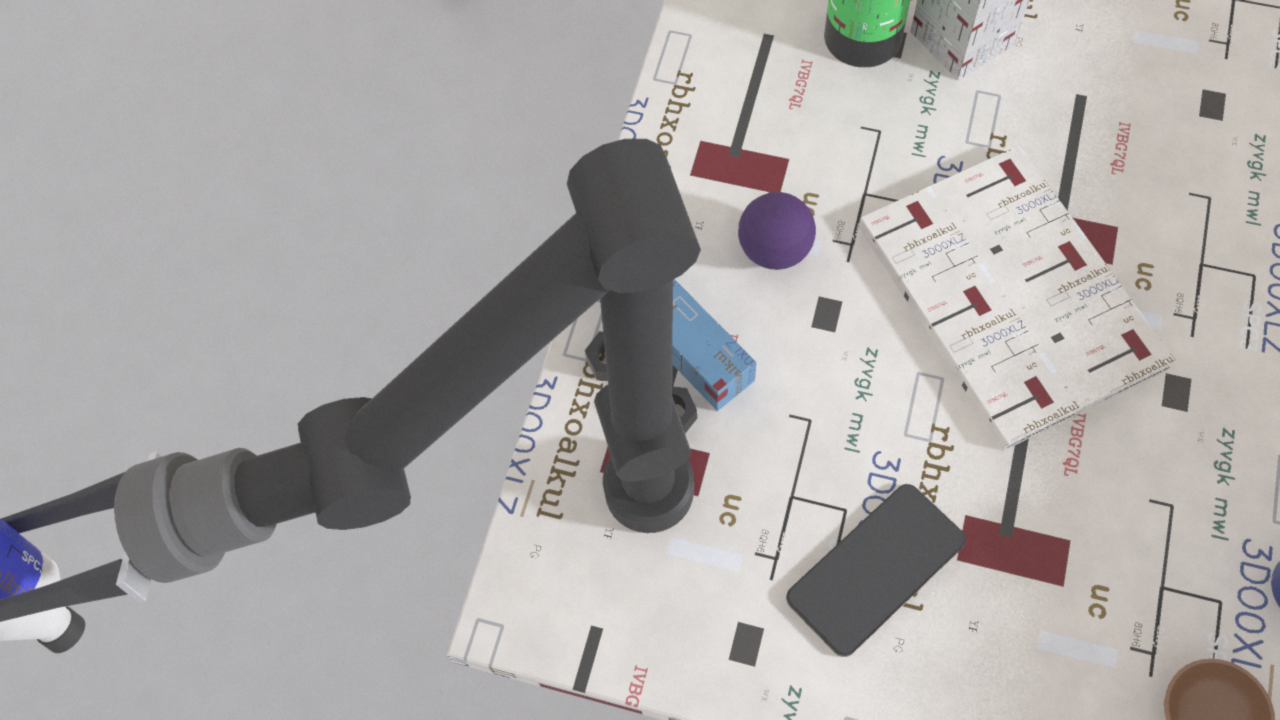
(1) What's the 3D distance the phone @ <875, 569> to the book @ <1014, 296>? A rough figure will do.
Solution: 0.28 m
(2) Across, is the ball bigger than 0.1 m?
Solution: No
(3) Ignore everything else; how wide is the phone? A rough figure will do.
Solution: 0.07 m
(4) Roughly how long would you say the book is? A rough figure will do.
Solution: 0.25 m
